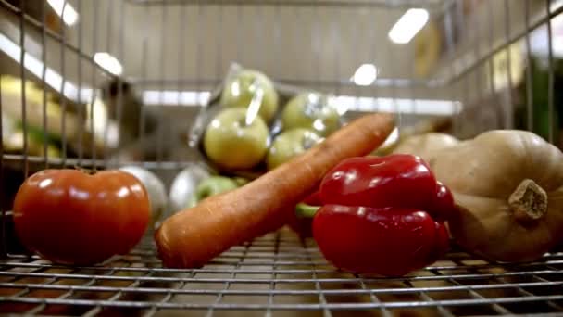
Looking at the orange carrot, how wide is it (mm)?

Approximately 37 mm.

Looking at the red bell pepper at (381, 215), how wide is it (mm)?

Approximately 81 mm.

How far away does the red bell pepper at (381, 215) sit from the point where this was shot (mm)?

Approximately 292 mm.

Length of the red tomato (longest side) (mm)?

Approximately 82 mm.

